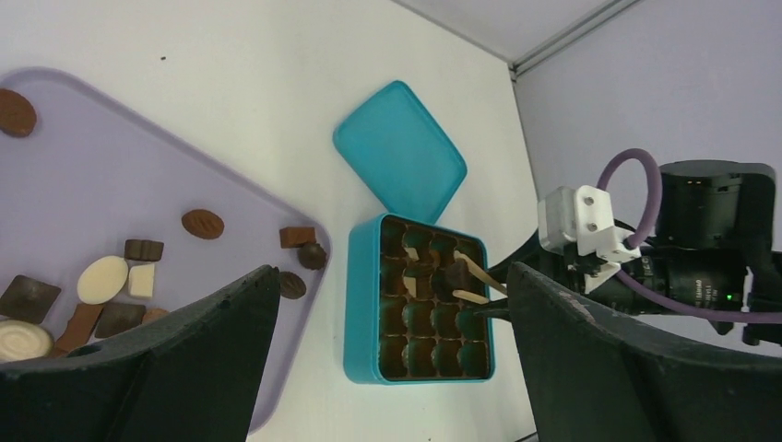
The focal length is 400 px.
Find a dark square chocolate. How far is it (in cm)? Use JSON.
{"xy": [28, 298], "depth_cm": 26.8}
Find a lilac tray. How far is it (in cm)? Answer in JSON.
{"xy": [104, 179], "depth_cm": 33.1}
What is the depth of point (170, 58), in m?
0.396
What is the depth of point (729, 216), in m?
0.276
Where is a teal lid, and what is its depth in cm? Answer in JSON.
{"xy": [392, 142], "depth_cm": 56.2}
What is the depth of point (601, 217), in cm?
26.2
